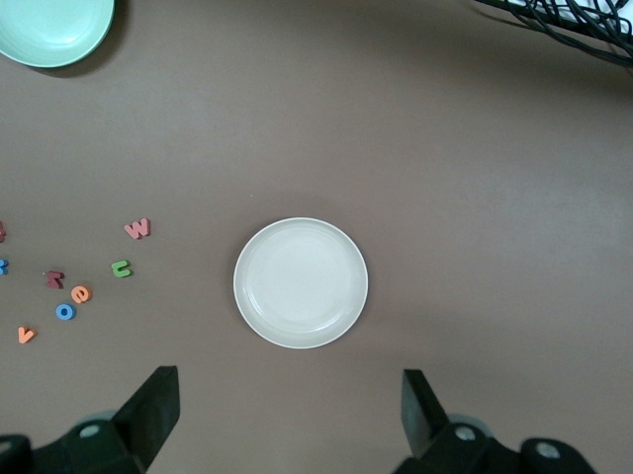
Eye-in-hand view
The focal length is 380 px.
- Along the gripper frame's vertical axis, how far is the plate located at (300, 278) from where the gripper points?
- Down 2.0 inches.
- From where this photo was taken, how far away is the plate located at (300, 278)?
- About 23.0 inches.
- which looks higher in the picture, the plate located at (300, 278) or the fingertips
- The plate located at (300, 278).
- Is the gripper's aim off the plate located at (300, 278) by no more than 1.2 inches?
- No.
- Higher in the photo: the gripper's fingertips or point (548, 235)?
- Point (548, 235).
